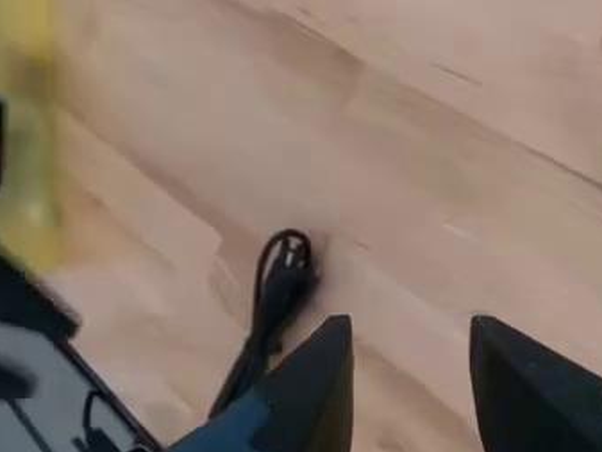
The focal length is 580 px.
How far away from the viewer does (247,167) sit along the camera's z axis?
0.364m

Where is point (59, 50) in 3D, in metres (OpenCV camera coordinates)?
(-0.193, -0.141, 0.491)

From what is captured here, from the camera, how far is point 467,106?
0.265 metres

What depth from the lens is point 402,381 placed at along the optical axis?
0.306m

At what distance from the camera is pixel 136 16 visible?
0.420 m

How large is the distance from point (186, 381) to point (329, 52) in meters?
0.259

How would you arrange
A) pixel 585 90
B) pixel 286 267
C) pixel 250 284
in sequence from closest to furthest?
pixel 585 90 < pixel 286 267 < pixel 250 284

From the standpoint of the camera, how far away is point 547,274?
24.8 centimetres

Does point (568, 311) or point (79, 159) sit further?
point (79, 159)

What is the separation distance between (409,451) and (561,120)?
19.0 centimetres

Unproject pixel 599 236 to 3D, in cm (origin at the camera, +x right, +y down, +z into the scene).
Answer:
(12.6, 0.5, 23.2)

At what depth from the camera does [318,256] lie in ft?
1.099

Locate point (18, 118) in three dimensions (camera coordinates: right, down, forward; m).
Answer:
(-0.223, -0.085, 0.486)

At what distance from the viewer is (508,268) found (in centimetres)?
26.0

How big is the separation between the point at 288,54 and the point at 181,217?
14.4cm

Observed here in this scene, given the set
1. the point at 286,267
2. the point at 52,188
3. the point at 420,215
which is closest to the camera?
the point at 420,215

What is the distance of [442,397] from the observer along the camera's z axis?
29.1 cm

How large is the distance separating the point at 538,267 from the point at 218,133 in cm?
21.8

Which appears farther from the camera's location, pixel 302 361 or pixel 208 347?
pixel 208 347

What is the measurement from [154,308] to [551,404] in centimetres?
40.8

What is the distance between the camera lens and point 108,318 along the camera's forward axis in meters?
0.493

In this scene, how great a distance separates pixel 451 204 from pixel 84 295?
1.163 feet

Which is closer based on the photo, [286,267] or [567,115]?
[567,115]
